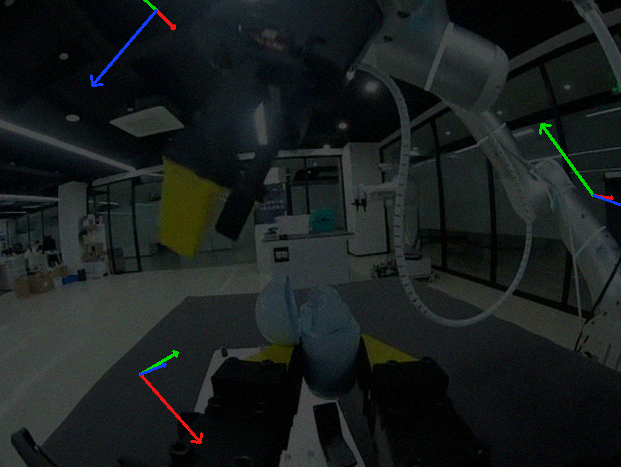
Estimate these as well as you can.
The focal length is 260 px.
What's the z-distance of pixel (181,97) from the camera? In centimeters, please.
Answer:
275
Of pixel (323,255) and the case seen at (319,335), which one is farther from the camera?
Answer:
pixel (323,255)
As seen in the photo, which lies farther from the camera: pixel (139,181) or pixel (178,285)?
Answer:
pixel (139,181)
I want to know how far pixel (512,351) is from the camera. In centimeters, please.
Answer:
25
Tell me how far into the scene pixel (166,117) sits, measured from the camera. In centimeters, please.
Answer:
281
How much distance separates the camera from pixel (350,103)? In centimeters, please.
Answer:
343
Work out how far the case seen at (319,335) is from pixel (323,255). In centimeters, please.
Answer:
251
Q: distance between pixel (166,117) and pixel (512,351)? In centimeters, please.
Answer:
378
